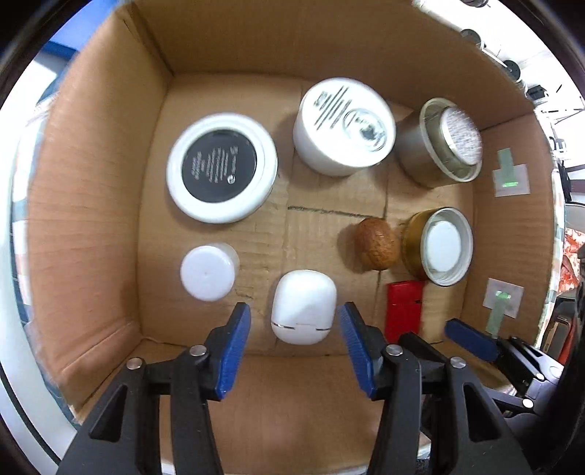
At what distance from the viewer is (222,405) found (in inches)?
4.12

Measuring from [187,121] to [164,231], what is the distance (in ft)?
0.293

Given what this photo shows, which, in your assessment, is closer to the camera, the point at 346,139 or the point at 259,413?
the point at 259,413

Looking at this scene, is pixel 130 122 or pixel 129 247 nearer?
pixel 130 122

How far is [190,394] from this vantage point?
5.2 cm

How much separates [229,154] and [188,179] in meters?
0.030

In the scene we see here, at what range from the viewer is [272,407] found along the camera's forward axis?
0.110 metres

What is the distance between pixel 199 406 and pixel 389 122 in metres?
0.181

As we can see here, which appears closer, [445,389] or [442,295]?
[445,389]

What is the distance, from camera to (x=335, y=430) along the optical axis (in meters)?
0.092

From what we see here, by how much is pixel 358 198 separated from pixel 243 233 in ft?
0.302

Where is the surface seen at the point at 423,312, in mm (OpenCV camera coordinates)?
(124, 62, 183)

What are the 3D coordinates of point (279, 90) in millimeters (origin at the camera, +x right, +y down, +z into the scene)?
(-12, -128, 149)

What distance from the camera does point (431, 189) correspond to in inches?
6.88

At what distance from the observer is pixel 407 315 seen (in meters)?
0.167

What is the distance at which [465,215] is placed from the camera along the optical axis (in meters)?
0.182

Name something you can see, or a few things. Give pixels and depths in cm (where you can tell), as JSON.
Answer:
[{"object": "open cardboard box", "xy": [91, 205]}, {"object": "white earbud case", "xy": [304, 311], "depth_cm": 14.7}]

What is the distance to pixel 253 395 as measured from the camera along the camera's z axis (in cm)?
11.9
